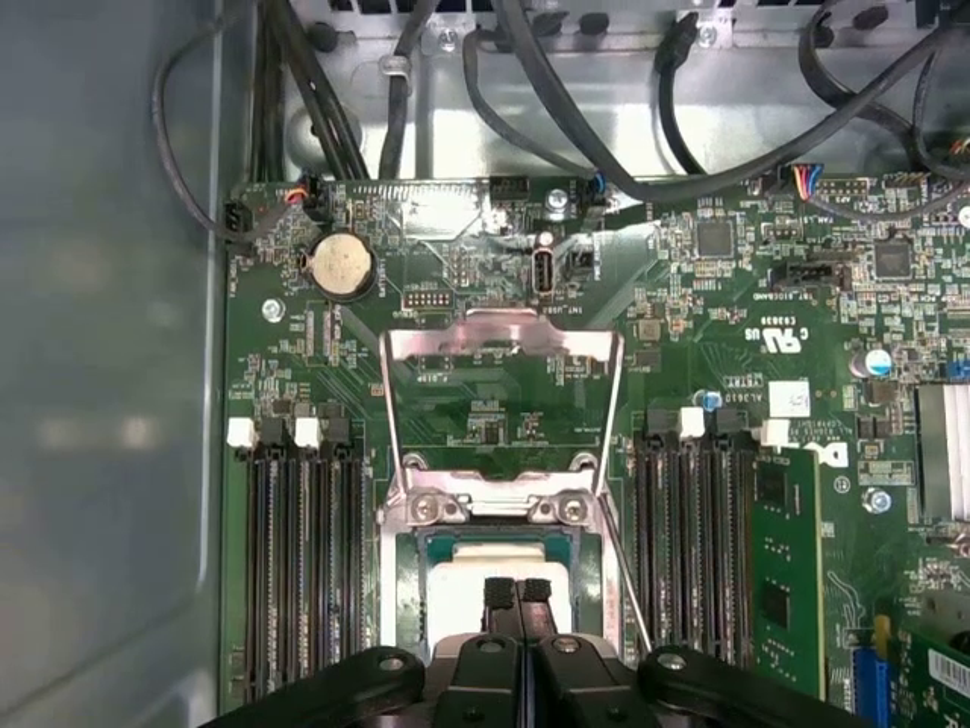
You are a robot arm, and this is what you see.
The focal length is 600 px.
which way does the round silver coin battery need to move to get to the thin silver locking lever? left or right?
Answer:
right
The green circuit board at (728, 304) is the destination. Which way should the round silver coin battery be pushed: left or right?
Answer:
right
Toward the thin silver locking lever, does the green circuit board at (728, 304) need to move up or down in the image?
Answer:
down
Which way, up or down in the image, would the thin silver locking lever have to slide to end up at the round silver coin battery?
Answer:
up
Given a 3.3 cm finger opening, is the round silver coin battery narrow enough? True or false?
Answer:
True
